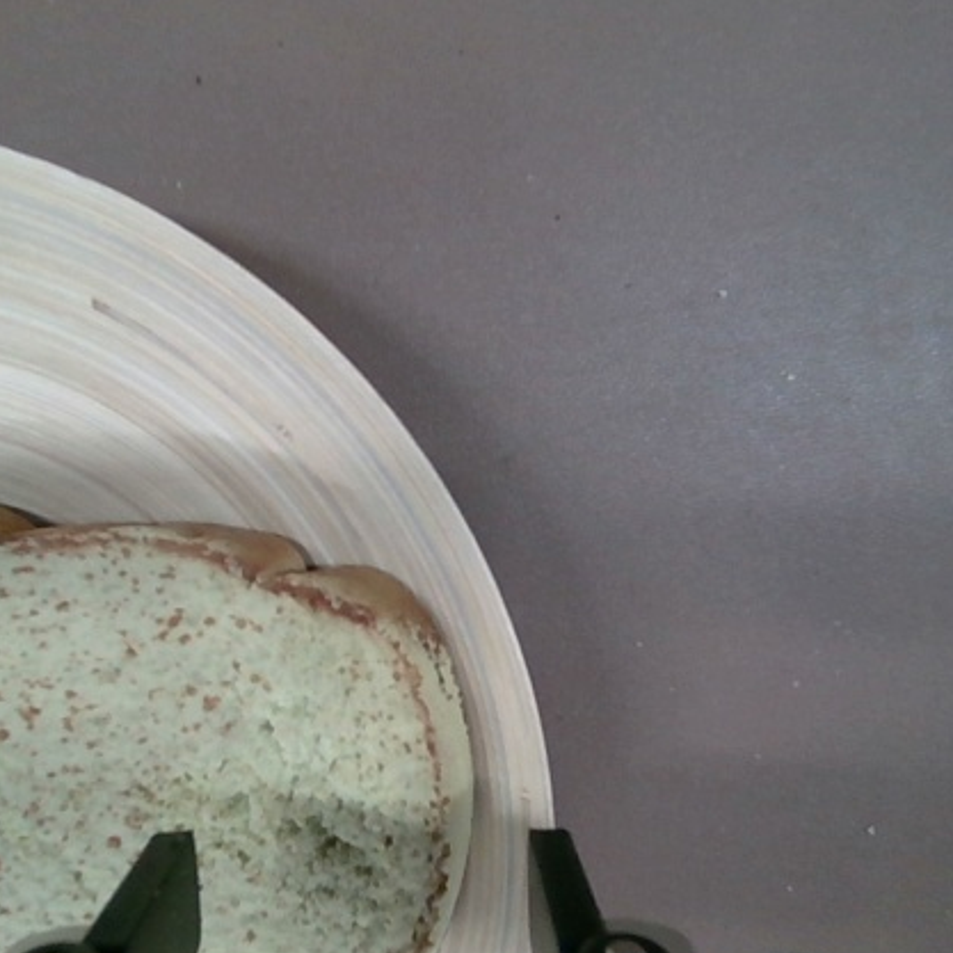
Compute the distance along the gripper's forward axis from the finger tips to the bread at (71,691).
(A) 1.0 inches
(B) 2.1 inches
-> A
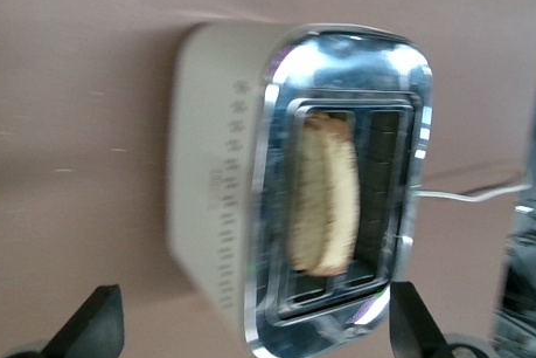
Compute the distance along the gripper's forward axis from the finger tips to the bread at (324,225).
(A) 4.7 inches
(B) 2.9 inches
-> A
